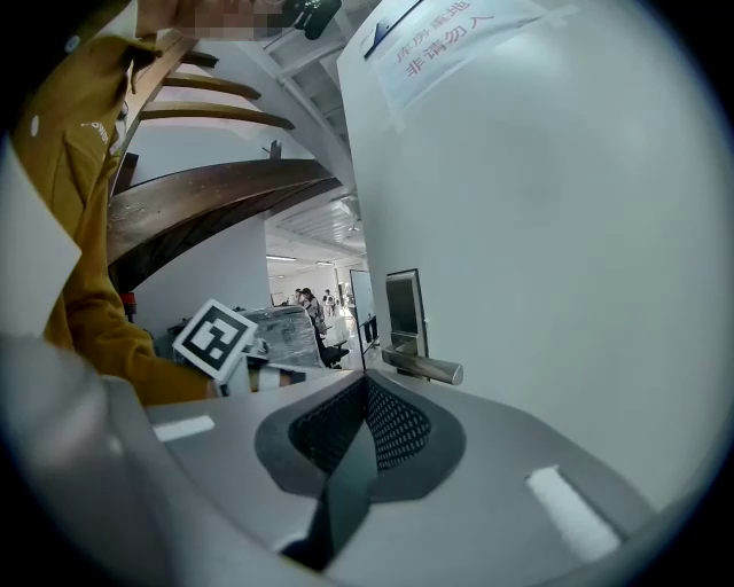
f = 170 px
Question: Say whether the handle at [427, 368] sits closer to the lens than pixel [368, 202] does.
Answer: Yes

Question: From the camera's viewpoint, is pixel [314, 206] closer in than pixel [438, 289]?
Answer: No

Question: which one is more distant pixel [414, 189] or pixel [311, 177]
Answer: Pixel [311, 177]

